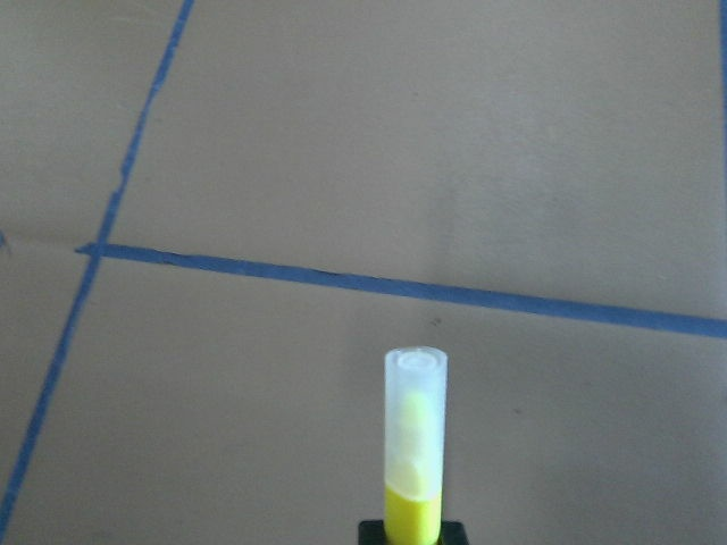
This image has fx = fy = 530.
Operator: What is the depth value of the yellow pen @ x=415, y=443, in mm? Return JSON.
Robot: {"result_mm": 132}
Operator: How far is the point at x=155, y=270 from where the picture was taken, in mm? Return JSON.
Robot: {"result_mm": 356}
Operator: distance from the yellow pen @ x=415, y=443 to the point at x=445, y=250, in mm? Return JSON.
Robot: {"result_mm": 202}
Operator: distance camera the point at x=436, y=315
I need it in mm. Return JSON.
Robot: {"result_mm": 310}
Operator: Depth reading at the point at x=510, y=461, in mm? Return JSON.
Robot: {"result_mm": 276}
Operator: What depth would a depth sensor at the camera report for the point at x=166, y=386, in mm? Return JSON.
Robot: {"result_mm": 326}
